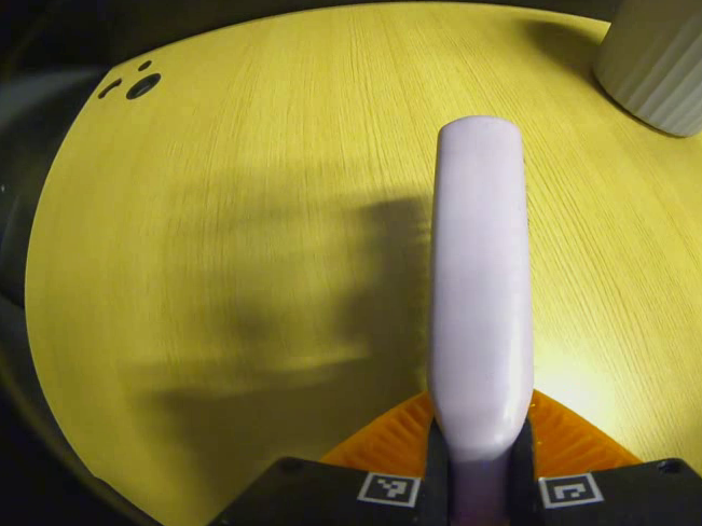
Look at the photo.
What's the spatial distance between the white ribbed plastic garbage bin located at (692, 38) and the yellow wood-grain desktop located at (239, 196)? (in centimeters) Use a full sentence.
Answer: The straight-line distance between the white ribbed plastic garbage bin located at (692, 38) and the yellow wood-grain desktop located at (239, 196) is 42.7 centimeters.
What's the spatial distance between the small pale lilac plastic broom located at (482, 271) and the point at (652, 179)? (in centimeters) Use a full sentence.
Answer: The straight-line distance between the small pale lilac plastic broom located at (482, 271) and the point at (652, 179) is 26.7 centimeters.
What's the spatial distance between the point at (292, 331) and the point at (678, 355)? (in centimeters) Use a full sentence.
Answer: The straight-line distance between the point at (292, 331) and the point at (678, 355) is 28.3 centimeters.
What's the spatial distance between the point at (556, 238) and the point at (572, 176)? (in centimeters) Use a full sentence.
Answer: The straight-line distance between the point at (556, 238) and the point at (572, 176) is 7.3 centimeters.
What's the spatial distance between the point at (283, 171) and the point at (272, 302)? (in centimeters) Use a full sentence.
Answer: The straight-line distance between the point at (283, 171) and the point at (272, 302) is 11.4 centimeters.
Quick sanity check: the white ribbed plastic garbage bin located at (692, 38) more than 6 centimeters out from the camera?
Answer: yep
